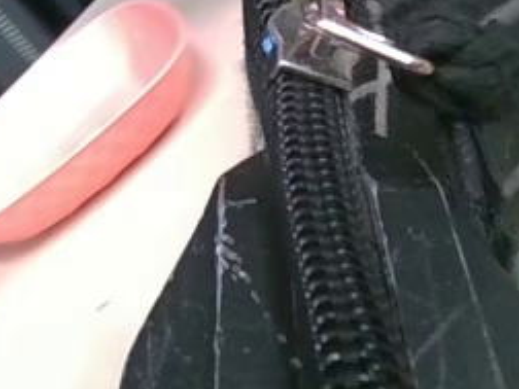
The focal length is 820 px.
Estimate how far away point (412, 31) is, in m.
0.09
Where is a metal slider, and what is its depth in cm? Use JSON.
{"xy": [312, 42], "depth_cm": 8.0}
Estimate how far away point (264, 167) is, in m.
0.08
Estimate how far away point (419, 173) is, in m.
0.07
